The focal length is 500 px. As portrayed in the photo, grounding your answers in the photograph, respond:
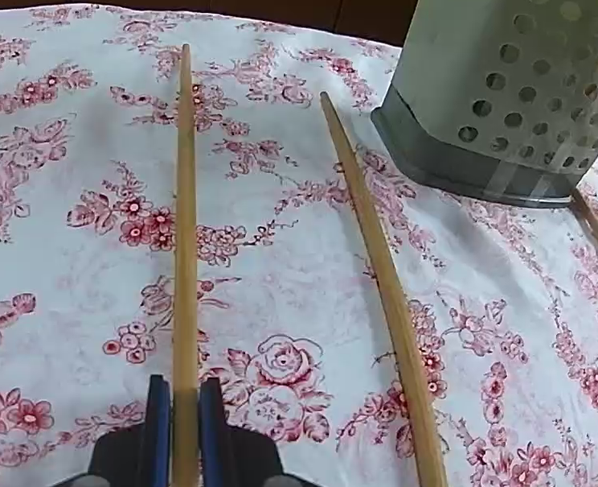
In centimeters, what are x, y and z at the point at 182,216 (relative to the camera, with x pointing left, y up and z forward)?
(4.0, 1.0, 17.0)

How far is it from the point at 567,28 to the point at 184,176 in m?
0.175

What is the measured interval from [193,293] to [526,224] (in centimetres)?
17.9

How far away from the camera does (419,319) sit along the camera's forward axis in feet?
0.563

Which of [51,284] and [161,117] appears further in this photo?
[161,117]

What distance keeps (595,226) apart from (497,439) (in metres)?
0.176

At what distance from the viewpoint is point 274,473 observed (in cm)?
8.2

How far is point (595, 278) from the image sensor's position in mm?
229

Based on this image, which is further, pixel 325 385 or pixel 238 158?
pixel 238 158

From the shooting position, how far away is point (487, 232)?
22.1 cm

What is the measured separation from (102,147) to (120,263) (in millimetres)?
63

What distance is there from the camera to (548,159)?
23.0 centimetres

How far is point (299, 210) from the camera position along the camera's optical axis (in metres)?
0.192

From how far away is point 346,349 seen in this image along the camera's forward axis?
0.154 meters

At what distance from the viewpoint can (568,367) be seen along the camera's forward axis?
0.179 m

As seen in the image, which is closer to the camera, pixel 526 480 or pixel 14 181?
pixel 526 480

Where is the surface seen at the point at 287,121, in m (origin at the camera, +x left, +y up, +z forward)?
(0.004, 0.059, 0.234)
